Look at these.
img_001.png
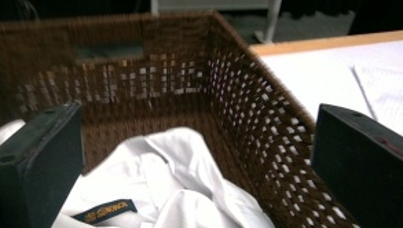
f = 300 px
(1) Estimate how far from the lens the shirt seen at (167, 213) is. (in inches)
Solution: 7.7 inches
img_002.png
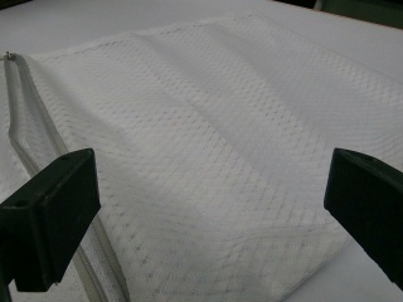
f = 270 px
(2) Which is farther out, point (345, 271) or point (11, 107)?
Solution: point (11, 107)
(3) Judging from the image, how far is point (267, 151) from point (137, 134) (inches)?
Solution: 3.7 inches
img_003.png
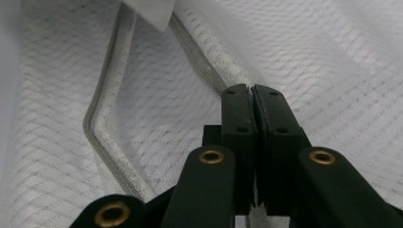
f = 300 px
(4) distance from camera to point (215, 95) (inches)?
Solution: 6.5 inches
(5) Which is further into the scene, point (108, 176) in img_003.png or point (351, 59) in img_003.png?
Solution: point (351, 59) in img_003.png
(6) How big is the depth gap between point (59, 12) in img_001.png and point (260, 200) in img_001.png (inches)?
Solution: 50.2 inches
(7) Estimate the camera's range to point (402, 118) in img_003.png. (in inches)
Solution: 5.9 inches
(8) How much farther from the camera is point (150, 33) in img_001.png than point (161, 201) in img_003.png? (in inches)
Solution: 10.5 inches
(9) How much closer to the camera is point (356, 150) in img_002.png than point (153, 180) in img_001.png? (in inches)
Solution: 2.0 inches
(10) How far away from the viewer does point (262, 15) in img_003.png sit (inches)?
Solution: 7.9 inches
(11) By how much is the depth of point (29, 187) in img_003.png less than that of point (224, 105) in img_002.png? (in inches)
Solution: 3.3 inches
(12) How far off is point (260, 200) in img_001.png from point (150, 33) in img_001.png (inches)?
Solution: 8.3 inches
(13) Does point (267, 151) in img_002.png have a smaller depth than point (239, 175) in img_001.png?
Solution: yes
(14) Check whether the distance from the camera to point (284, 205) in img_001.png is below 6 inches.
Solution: no
